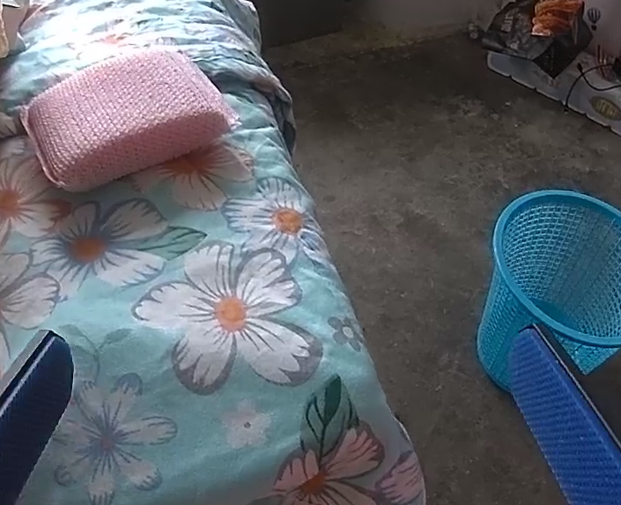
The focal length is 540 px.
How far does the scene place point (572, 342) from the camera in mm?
558

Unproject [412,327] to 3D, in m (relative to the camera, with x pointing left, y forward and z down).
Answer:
(-0.156, 0.816, 0.116)

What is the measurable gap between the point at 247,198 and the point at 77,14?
25.9 centimetres

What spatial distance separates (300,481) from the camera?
201 millimetres

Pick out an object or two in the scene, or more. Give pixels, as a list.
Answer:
- blue mesh bin [575, 292]

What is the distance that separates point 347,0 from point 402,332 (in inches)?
42.29

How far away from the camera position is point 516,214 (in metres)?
0.689

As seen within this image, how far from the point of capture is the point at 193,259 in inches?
9.54

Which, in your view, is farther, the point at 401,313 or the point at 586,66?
the point at 586,66

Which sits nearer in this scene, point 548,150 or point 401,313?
point 401,313

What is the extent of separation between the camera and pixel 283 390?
0.208 m

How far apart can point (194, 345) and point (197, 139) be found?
0.121 metres

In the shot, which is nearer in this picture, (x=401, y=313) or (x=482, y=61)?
(x=401, y=313)

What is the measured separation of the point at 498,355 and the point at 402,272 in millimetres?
240

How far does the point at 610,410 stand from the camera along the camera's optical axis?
8.3cm

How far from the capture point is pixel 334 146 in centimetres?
109.2

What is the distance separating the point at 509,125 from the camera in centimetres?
117.4

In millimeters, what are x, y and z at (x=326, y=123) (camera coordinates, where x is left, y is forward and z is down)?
(-35, 1142, -275)
